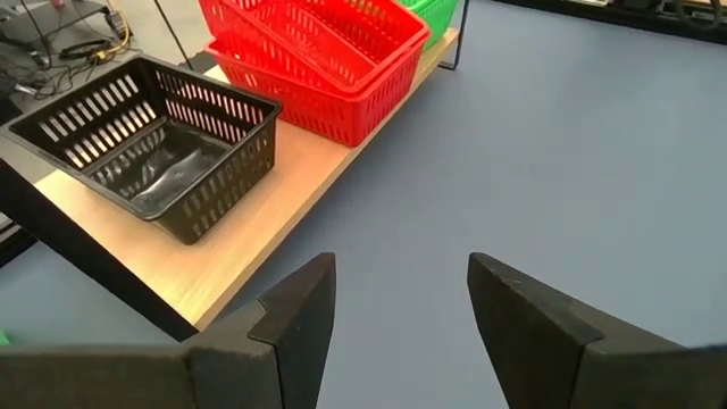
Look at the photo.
Prompt: In three-dimensional space, how far apart are point [123, 36] and point [514, 118], in centimetres? Round it. Reply in plain English.
Response: Somewhere around 287 centimetres.

Prompt: In three-dimensional space, how far apart are point [464, 161] and point [152, 148], in centimetres? Round it. Reply in plain English.
Response: Somewhere around 27 centimetres.

Prompt: In three-dimensional space, how far apart are point [153, 78] and point [26, 59], in centimetres? Round it. Reply in plain English.
Response: Somewhere around 281 centimetres.

Prompt: How far does point [287, 283] lie from the point of view of this shot, in centimetres? Round it. Reply in plain English.
Response: About 8 centimetres from the camera.

Prompt: Depth ordering question: point [153, 78] in front of point [514, 118] relative to the camera? Return a boolean.
Response: True

Prompt: Given point [123, 36] and point [152, 148], return the one closer to the camera. Reply in plain English.
Response: point [152, 148]

Prompt: Point [464, 161] or point [26, 59]: which one is nearer the camera? Reply in plain English.
Response: It's point [464, 161].

